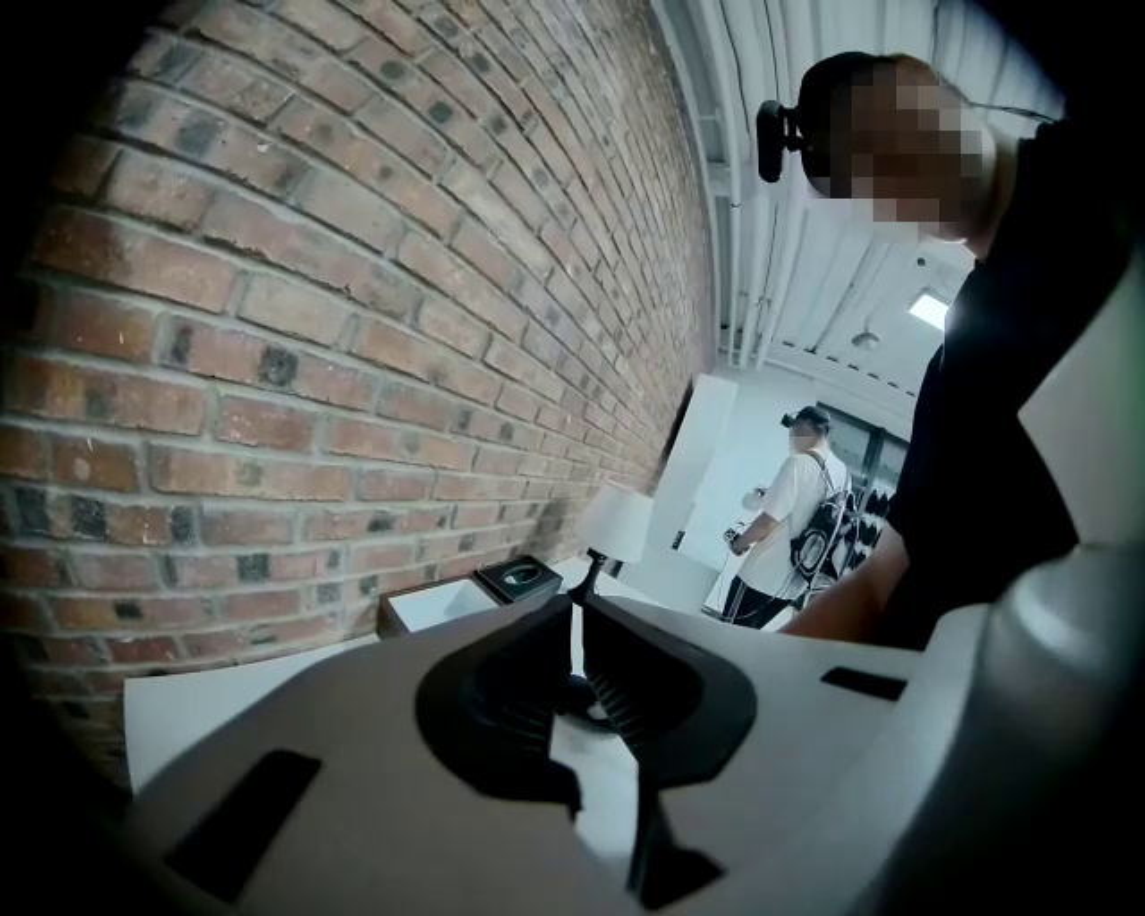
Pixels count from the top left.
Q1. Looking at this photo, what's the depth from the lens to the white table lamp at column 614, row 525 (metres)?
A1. 0.685

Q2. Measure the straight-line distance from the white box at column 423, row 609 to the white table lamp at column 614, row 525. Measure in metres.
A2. 0.475

